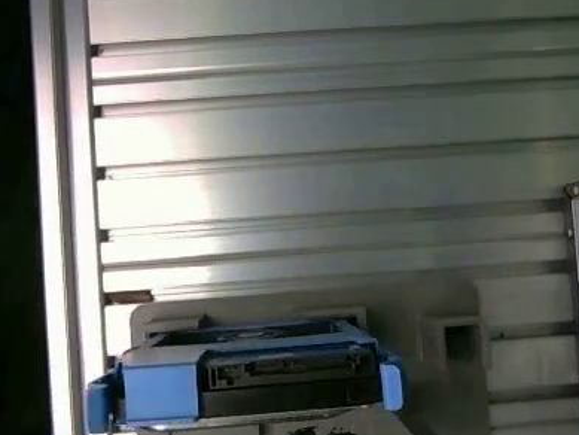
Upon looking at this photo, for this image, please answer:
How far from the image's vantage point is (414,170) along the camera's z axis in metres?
0.38

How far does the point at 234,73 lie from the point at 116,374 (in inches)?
8.86

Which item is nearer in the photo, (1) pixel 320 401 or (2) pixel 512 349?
(1) pixel 320 401

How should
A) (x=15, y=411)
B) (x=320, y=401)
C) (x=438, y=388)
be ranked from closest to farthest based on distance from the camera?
(x=320, y=401) < (x=438, y=388) < (x=15, y=411)

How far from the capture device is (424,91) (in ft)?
1.26

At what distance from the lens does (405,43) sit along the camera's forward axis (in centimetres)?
38.6

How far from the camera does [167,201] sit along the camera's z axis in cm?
37.3

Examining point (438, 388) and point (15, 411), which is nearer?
point (438, 388)

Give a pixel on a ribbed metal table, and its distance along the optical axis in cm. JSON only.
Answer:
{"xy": [402, 97], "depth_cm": 38.3}

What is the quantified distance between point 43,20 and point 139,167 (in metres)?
0.11

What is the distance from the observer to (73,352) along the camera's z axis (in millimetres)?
365

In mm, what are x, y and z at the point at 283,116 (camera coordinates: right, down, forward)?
(-4, -64, 380)

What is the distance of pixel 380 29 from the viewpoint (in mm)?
386

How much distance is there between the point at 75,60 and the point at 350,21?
17.9cm

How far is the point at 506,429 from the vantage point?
0.37 metres

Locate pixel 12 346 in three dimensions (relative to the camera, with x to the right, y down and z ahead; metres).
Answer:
(-0.552, 0.256, 1.151)

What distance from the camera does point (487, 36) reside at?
1.275ft

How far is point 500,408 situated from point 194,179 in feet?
0.80
